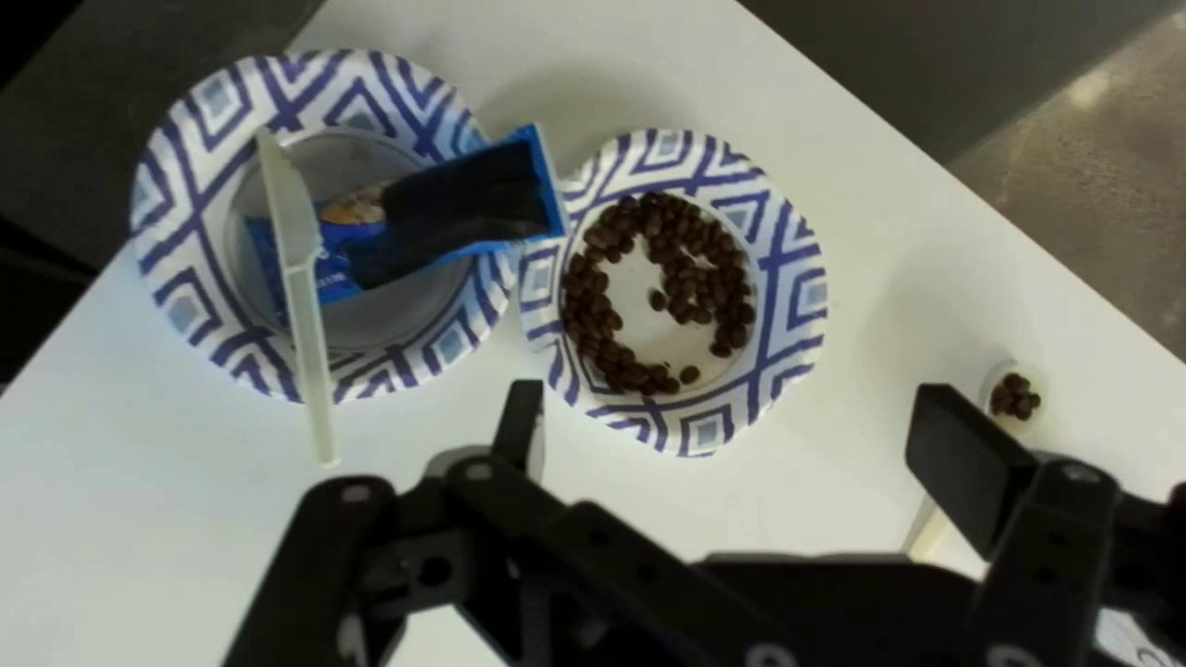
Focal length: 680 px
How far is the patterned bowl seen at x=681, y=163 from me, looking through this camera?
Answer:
The distance between the lens and the patterned bowl seen at x=681, y=163 is 323 mm.
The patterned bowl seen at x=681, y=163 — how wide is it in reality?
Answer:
To fit around the patterned bowl seen at x=681, y=163, the fingers should spread 142 mm.
